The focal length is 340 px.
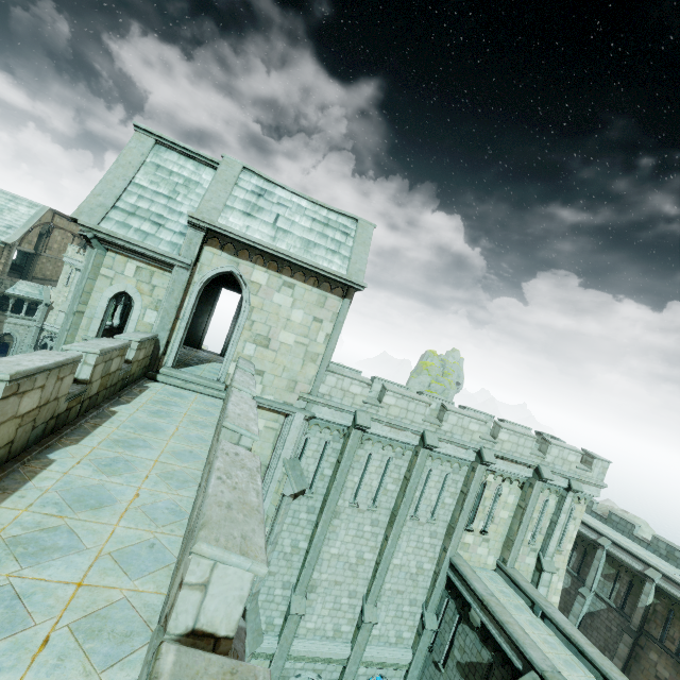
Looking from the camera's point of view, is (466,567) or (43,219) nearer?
(466,567)

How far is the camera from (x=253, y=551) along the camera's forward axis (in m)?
2.92

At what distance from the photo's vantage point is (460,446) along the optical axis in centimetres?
1611

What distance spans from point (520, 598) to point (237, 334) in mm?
17503

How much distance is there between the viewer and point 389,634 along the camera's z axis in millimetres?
15852

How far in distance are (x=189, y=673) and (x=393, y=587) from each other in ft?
57.3

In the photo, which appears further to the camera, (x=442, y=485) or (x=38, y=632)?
(x=442, y=485)

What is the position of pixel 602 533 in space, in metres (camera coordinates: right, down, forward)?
(22.48, 16.57, 29.06)

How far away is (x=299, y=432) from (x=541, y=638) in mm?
12624

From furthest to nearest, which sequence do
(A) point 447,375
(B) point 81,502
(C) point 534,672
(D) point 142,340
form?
(A) point 447,375
(C) point 534,672
(D) point 142,340
(B) point 81,502

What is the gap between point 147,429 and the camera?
316 inches

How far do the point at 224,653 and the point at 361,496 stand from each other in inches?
527

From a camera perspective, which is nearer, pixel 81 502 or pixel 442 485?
pixel 81 502

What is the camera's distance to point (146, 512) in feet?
17.2

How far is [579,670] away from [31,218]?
62193 millimetres

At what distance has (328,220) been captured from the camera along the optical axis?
14125 mm

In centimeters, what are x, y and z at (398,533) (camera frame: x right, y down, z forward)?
(266, 873, 1531)

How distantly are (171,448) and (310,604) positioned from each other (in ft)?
39.0

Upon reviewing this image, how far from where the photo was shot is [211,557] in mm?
2709

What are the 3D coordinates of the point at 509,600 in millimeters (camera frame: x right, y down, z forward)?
(7632, 11748, 15312)

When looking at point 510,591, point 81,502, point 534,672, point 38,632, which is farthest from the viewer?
point 510,591

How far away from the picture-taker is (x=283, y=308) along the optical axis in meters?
13.5

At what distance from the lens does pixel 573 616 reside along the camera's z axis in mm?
28578
